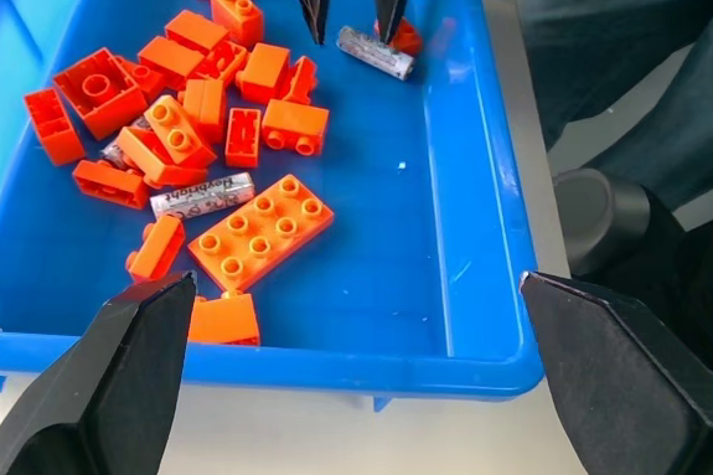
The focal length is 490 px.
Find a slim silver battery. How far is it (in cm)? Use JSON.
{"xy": [354, 42], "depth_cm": 26.0}
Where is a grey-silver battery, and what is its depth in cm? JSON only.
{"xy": [109, 151], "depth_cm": 20.7}
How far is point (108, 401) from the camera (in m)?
0.061
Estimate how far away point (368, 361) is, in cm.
14.1
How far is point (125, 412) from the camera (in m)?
0.066
